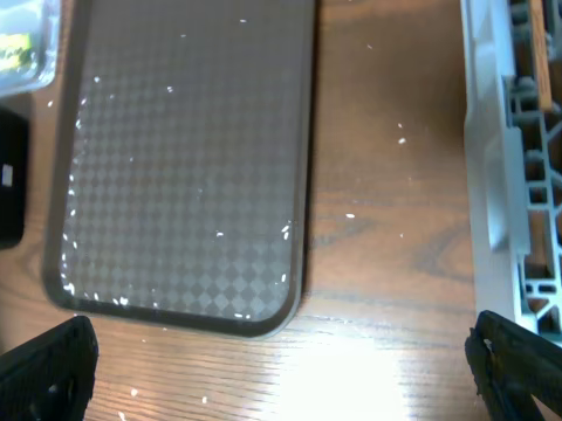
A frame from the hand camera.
**Question:** Looking at this photo, what's the depth of pixel column 268, row 171, in centimetres? Return JSON.
**Answer:** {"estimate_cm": 34.7}

**Question:** What's the z-distance of pixel column 43, row 90 from the camera, in centimetres? Return JSON.
**Answer:** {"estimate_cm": 46.4}

**Question:** Identify whichever of pixel column 162, row 260 and pixel column 390, row 372 lies farther from the camera. Return JSON.
**Answer:** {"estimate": "pixel column 162, row 260"}

**Question:** If you measured from the camera, would pixel column 75, row 368 or pixel column 360, row 283 be closer? Return JSON.
**Answer:** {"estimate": "pixel column 75, row 368"}

**Question:** Check whether the distance from the camera to pixel column 337, row 115 exceeds 20 centimetres. Return JSON.
**Answer:** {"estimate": true}

**Question:** Say how far pixel column 43, row 90 is from pixel column 268, row 171. Use centimetres. Return JSON.
**Answer:** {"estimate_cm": 32.7}

